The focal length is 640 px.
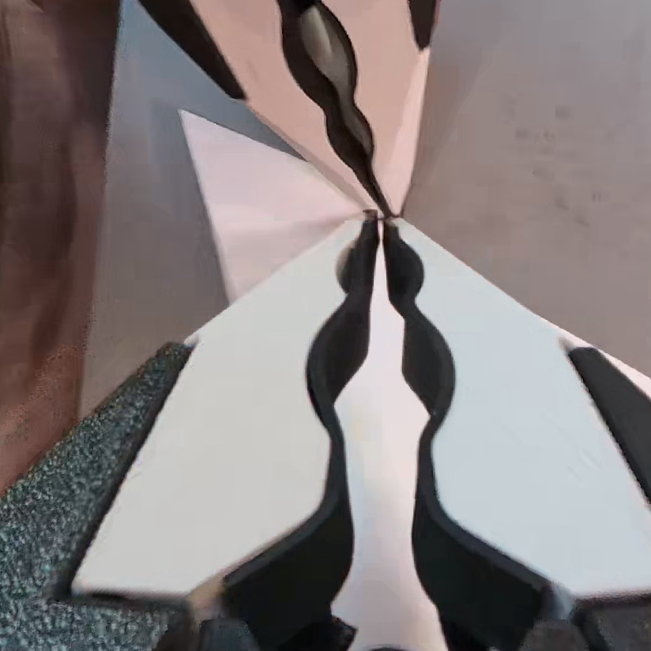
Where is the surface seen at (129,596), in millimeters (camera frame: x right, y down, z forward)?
(-19, 27, 67)

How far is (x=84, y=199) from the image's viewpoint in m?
0.296

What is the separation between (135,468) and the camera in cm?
8.1

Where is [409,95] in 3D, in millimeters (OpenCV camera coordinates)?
(26, -70, 188)

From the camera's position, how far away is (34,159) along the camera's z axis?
0.935 ft

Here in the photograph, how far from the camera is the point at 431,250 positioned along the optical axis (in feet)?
0.393

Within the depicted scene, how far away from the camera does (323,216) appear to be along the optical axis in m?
0.240

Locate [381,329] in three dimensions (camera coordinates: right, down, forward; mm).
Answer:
(21, 0, 230)

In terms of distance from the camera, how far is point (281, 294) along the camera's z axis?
0.110 m

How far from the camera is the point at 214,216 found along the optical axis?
0.820 feet

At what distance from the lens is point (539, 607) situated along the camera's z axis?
6.4cm

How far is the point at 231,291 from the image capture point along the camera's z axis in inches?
9.66
